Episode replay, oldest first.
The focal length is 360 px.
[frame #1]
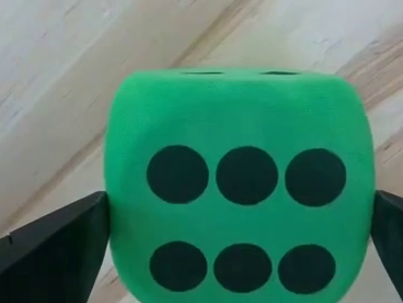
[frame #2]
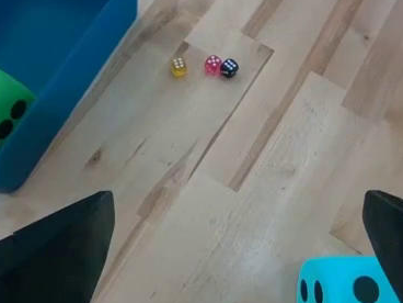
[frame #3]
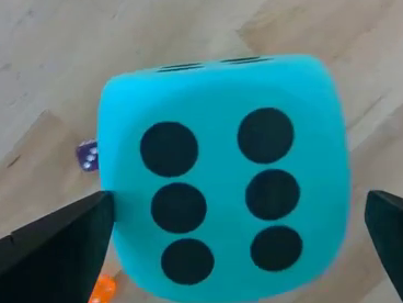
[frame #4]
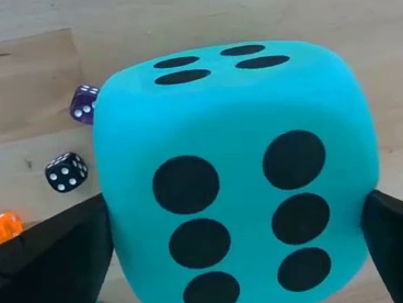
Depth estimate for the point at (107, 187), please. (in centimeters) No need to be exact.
9 cm
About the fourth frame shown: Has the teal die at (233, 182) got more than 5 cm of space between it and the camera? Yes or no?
Yes
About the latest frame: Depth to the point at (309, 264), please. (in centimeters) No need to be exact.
10 cm
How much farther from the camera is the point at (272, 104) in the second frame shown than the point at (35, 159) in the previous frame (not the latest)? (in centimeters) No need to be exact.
17 cm
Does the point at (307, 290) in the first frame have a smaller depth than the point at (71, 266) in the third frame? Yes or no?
No
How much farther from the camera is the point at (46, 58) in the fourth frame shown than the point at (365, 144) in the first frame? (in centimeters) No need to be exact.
5 cm
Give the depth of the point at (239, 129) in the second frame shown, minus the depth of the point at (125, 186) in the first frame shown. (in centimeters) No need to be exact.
25 cm
